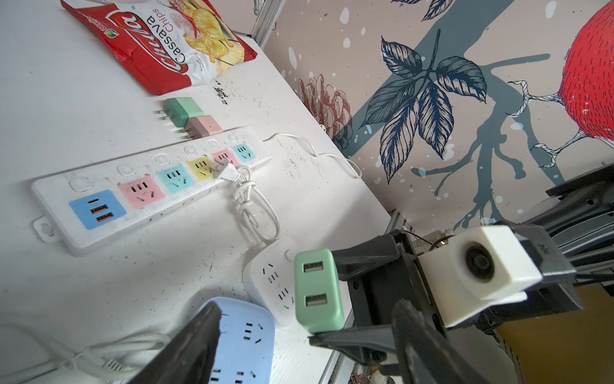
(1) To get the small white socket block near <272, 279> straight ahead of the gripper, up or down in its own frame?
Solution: It's down in the gripper's frame.
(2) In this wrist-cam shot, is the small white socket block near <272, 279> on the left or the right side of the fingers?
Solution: Left, I think.
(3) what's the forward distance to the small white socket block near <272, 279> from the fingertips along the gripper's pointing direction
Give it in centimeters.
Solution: Close to 15.3 centimeters.
